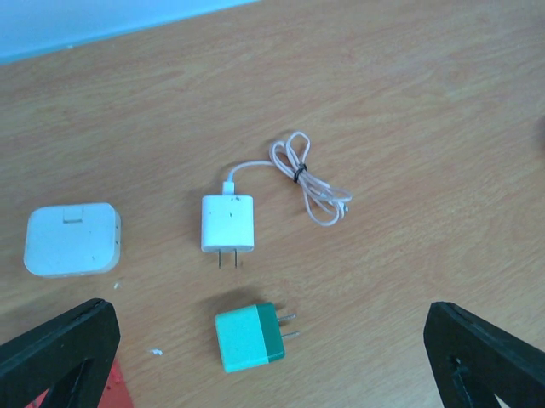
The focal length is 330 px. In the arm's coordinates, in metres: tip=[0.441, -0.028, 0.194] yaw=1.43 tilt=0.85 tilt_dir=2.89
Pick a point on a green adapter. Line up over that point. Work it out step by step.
Green adapter: at (245, 338)
Where the gripper would land: (246, 330)
Gap right in the picture: about 0.000 m
Gap up in the picture: about -0.006 m
Picture right, in the arm's axes = (cos(yaw), sin(yaw)) = (cos(1.43), sin(1.43)) = (0.140, 0.990)
Picture up, in the arm's axes = (-sin(yaw), cos(yaw)) = (-0.990, 0.140)
Move = gap right * picture right + gap up * picture up = 0.000 * (0.140, 0.990) + (-0.006) * (-0.990, 0.140) = (0.006, -0.001) m
Goal = tip + move = (0.441, -0.028) + (0.006, -0.001) = (0.447, -0.029) m
Distance to move = sqrt(0.006^2 + (-0.001)^2) = 0.006 m
Lined up before moving (within 0.02 m)? 0.006 < 0.02, so yes
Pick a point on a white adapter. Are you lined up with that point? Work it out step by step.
White adapter: at (227, 223)
Where the gripper would land: (246, 330)
Gap right in the picture: about -0.017 m
Gap up in the picture: about 0.079 m
Picture right, in the arm's axes = (cos(yaw), sin(yaw)) = (cos(1.43), sin(1.43)) = (0.140, 0.990)
Picture up, in the arm's axes = (-sin(yaw), cos(yaw)) = (-0.990, 0.140)
Move = gap right * picture right + gap up * picture up = -0.017 * (0.140, 0.990) + 0.079 * (-0.990, 0.140) = (-0.081, -0.006) m
Goal = tip + move = (0.441, -0.028) + (-0.081, -0.006) = (0.360, -0.034) m
Distance to move = sqrt((-0.081)^2 + (-0.006)^2) = 0.081 m
Lined up (within 0.02 m)? 0.081 >= 0.02, so no
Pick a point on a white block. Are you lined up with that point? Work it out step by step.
White block: at (71, 240)
Where the gripper would land: (246, 330)
Gap right in the picture: about -0.136 m
Gap up in the picture: about 0.063 m
Picture right, in the arm's axes = (cos(yaw), sin(yaw)) = (cos(1.43), sin(1.43)) = (0.140, 0.990)
Picture up, in the arm's axes = (-sin(yaw), cos(yaw)) = (-0.990, 0.140)
Move = gap right * picture right + gap up * picture up = -0.136 * (0.140, 0.990) + 0.063 * (-0.990, 0.140) = (-0.081, -0.126) m
Goal = tip + move = (0.441, -0.028) + (-0.081, -0.126) = (0.360, -0.154) m
Distance to move = sqrt((-0.081)^2 + (-0.126)^2) = 0.150 m
Lined up (within 0.02 m)? 0.150 >= 0.02, so no
